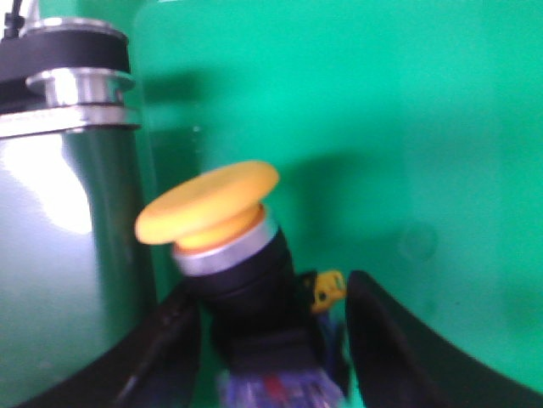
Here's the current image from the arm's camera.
<question>Range to the metal cylinder near column 60, row 230? No need to be exact.</question>
<answer>The camera is 0.11 meters from the metal cylinder near column 60, row 230.</answer>
<question>Please say distance from gripper finger tip until the button near column 221, row 230. No need to be exact.</question>
<answer>The gap is 0.03 meters.</answer>
<question>Looking at the image, how far left or right of the fingertips is the metal cylinder near column 60, row 230? No need to be exact.</question>
<answer>0.06 meters left to line up with the metal cylinder near column 60, row 230.</answer>
<question>Looking at the wrist camera feed, what's the up/down separation between the metal cylinder near column 60, row 230 and the gripper's pointing line? No need to be exact.</question>
<answer>Offset is 0.02 meters up.</answer>
